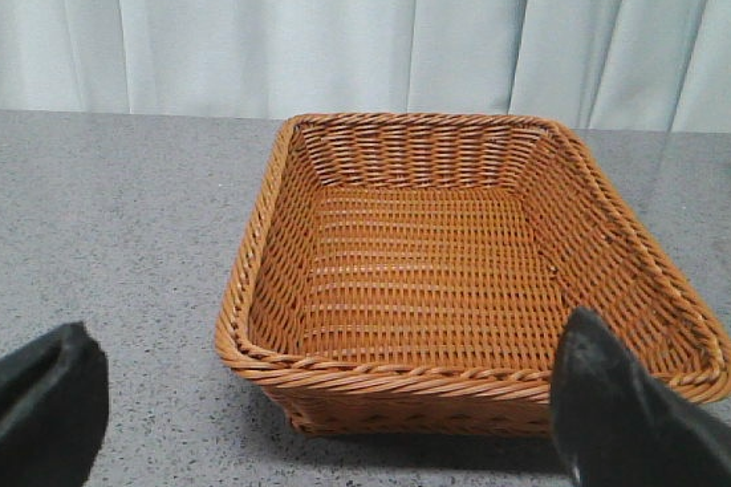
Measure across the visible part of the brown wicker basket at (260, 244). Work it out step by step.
Actual size ~ 24.1 cm
Edge pixels: (233, 273), (684, 275)
Size in pixels = sqrt((684 - 233)**2 + (275 - 273)**2) = 451 px
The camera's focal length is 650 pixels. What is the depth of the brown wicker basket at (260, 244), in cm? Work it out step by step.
Depth = focal length * actual size / size in pixels = 650 * 24.1 / 451 = 34.7 cm
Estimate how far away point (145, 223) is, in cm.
52.1
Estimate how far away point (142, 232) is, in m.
0.508
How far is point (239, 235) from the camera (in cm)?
50.8
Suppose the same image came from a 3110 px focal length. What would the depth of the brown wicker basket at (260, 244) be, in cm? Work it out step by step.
Depth = focal length * actual size / size in pixels = 3110 * 24.1 / 451 = 166.2 cm
